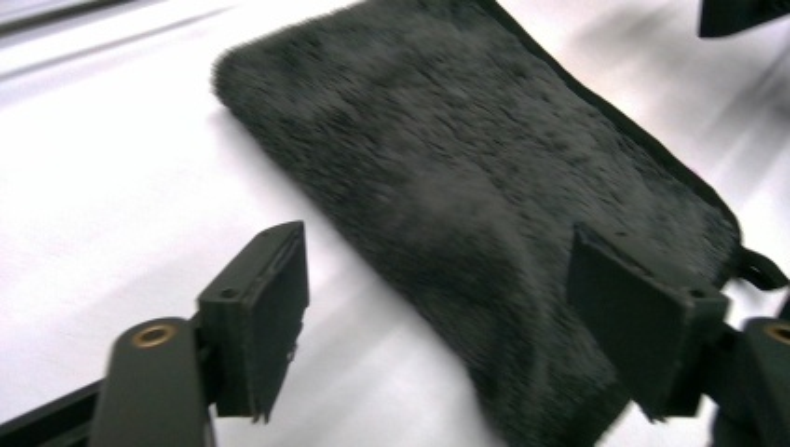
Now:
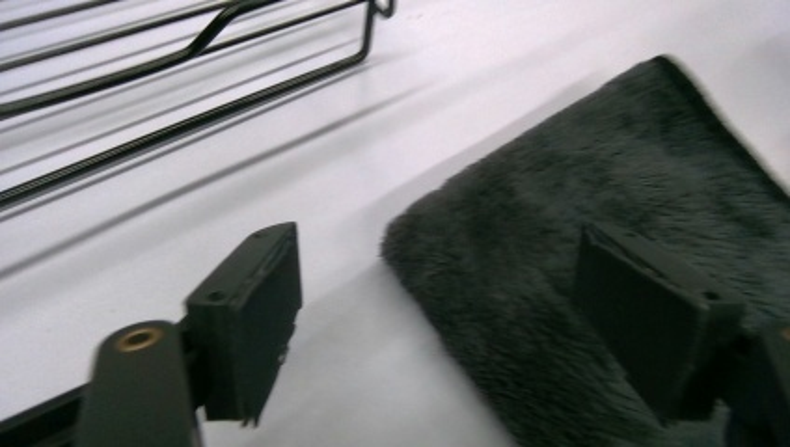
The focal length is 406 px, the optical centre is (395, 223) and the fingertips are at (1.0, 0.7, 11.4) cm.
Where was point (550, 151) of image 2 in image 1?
[355, 22]
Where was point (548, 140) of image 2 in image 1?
[354, 15]
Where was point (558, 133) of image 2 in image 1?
[363, 10]
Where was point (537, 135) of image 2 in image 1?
[343, 11]
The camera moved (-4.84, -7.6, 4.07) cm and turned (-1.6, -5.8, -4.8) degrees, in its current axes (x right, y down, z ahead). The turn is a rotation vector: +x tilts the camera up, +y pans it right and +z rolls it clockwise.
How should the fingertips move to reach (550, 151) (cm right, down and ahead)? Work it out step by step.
Match in image 1: (355, 22)
Lens distortion: small
Corrected for the turn = (355, 22) rotated by (1.6, 5.8, 4.8) degrees = (414, 7)
Parallax in y = 7 - 151 = -144 px
Pixels from centre = 7 - 223 = -216 px
Depth = (focal length * move down - pixels from centre * move ahead) / parallax = (406 * (-7.6) - (-216) * 4.07) / (-144) = (-3085.6 - (-879.12)) / (-144) = -2206.48 / (-144) = 15.3 cm
Right of the camera = (x - centre x) * depth / focal length = (550 - 395) * 15.3 / 406 = 5.8 cm
Down from the camera = (y - centre y) * depth / focal length = (151 - 223) * 15.3 / 406 = -2.7 cm
Offset = (right, down, depth) - fingertips = (5.8, -2.7, 15.3) - (1.0, 0.7, 11.4) = (4.8, -3.4, 3.9) cm
Between the fingers? no
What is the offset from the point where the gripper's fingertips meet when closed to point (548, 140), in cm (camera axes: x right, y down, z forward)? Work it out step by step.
Match in image 1: (354, 15)
Lens distortion: small
Corrected for the turn = (354, 15) rotated by (1.6, 5.8, 4.8) degrees = (413, 0)
Parallax in y = 0 - 140 = -140 px
Pixels from centre = 0 - 223 = -223 px
Depth = (focal length * move down - pixels from centre * move ahead) / parallax = (406 * (-7.6) - (-223) * 4.07) / (-140) = (-3085.6 - (-907.61)) / (-140) = -2177.99 / (-140) = 15.6 cm
Right of the camera = (x - centre x) * depth / focal length = (548 - 395) * 15.6 / 406 = 5.9 cm
Down from the camera = (y - centre y) * depth / focal length = (140 - 223) * 15.6 / 406 = -3.2 cm
Offset = (right, down, depth) - fingertips = (5.9, -3.2, 15.6) - (1.0, 0.7, 11.4) = (4.9, -3.9, 4.2) cm
Between the fingers? no
